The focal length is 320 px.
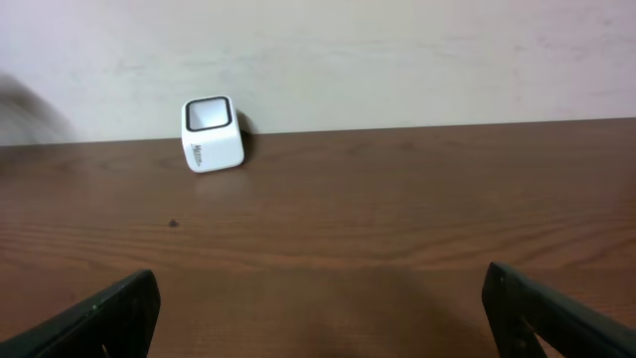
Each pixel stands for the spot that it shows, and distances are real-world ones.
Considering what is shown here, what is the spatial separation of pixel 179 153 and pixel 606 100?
73.9 cm

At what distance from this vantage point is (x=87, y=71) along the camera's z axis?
58.6 cm

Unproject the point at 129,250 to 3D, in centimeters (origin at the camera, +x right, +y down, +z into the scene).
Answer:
(-21.3, 8.3, 36.9)

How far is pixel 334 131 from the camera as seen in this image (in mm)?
609

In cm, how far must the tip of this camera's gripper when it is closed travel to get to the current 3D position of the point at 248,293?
23.1

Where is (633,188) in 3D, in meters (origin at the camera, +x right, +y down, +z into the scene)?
(0.392, 0.013, 0.393)

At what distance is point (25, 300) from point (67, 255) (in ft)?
0.20

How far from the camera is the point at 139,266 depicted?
345 millimetres

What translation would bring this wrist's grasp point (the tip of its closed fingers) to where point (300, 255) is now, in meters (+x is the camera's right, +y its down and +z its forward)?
(-0.015, 0.047, 0.248)

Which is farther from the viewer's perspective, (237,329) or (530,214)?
(530,214)

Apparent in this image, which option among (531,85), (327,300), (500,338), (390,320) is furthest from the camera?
(531,85)

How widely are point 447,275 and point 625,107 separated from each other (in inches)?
20.03

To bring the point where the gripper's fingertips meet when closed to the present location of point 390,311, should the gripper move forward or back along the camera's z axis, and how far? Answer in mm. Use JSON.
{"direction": "forward", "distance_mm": 181}

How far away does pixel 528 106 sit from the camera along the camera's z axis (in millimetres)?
551

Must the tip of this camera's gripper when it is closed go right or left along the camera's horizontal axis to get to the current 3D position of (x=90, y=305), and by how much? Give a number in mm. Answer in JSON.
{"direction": "left", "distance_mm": 50}

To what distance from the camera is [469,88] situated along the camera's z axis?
54.2cm

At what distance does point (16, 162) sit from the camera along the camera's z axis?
1.985 ft

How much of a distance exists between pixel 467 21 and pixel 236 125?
38.9 centimetres

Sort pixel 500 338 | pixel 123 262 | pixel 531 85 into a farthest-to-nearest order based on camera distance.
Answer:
pixel 531 85, pixel 123 262, pixel 500 338

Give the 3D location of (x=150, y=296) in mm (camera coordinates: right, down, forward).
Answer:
(-45, 33, 88)

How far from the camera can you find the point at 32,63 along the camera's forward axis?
588mm

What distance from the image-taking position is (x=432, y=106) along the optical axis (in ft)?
1.85

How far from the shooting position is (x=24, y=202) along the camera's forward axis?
47.8cm

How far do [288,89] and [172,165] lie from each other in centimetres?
23.8

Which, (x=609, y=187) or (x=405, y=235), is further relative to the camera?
(x=609, y=187)

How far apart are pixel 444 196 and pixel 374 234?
11.7 centimetres

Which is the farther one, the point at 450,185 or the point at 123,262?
the point at 450,185
